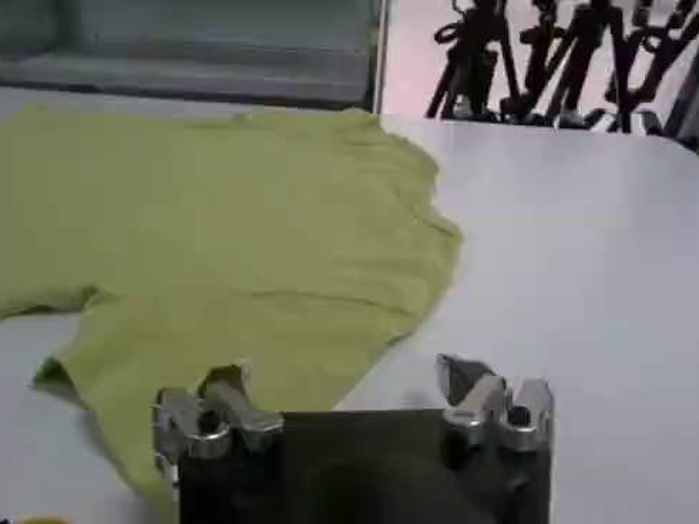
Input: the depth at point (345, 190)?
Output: roughly 44.0 centimetres
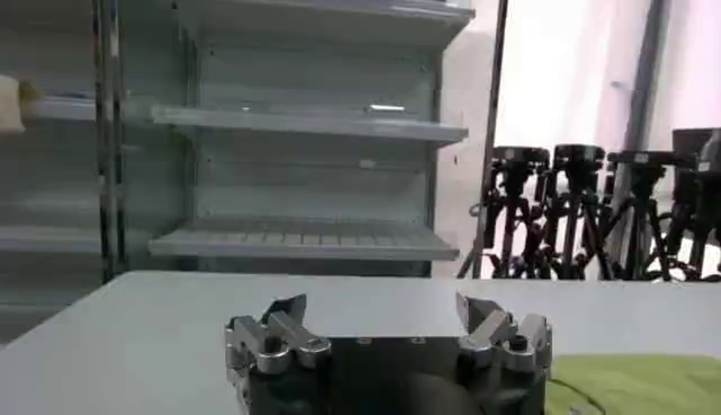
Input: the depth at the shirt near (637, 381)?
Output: roughly 37.6 centimetres
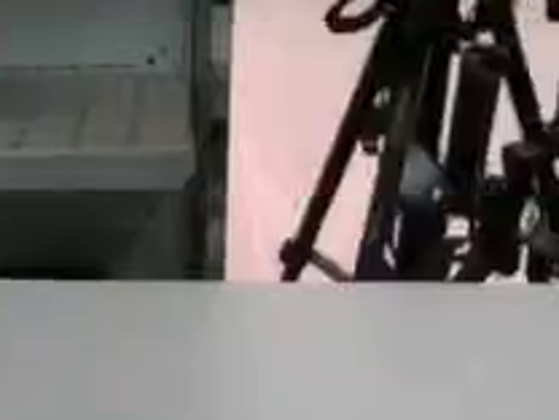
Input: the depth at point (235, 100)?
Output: roughly 127.3 centimetres
